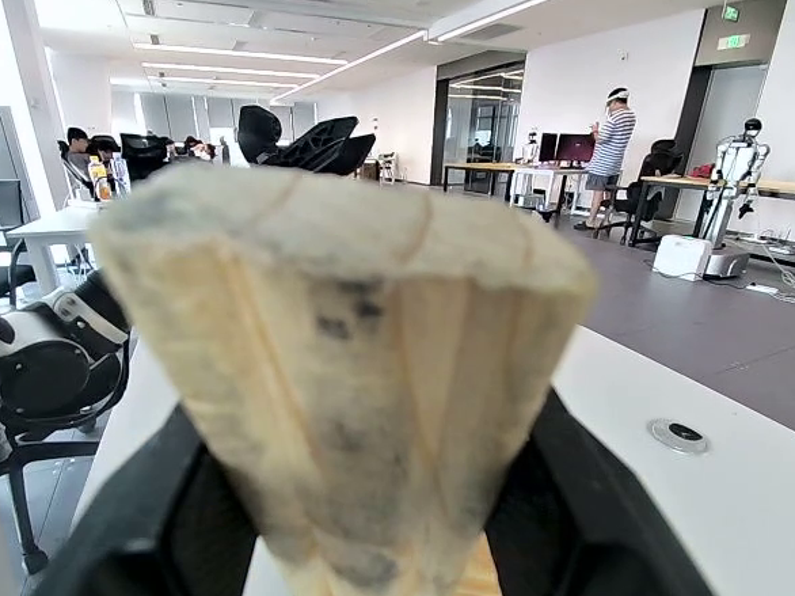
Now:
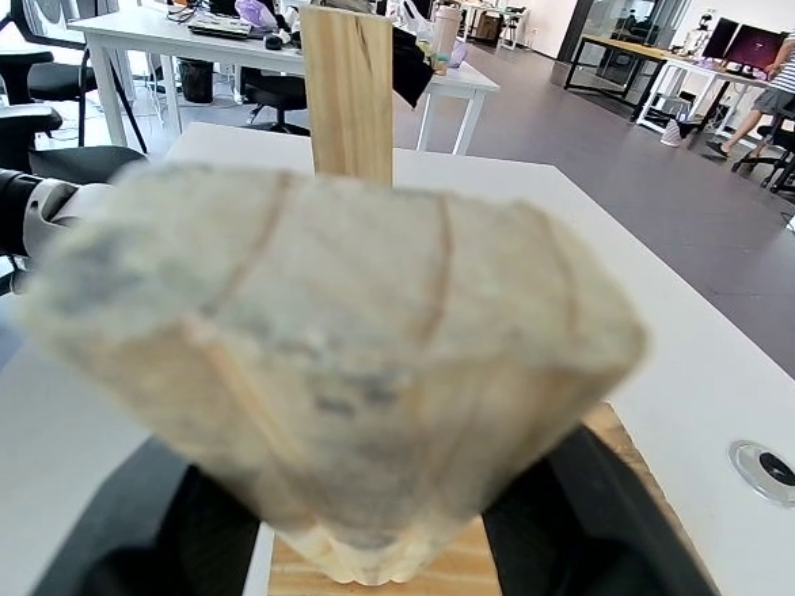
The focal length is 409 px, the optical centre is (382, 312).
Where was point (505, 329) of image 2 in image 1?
moved
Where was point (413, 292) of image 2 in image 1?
moved
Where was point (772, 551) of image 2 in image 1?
[700, 485]
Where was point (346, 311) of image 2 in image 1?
moved
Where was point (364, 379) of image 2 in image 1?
moved
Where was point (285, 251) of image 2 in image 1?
moved
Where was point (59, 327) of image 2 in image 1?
on the gripper
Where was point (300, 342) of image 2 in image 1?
moved
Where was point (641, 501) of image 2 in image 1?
on the gripper
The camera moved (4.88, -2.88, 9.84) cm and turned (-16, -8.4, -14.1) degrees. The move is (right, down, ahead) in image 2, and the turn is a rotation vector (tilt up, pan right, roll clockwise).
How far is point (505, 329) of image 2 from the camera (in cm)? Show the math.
In image 1: it moved, so can't triangulate
Depth by eye: about 4.8 cm
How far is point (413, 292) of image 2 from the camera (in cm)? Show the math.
In image 1: it moved, so can't triangulate
Depth by eye: about 4.9 cm
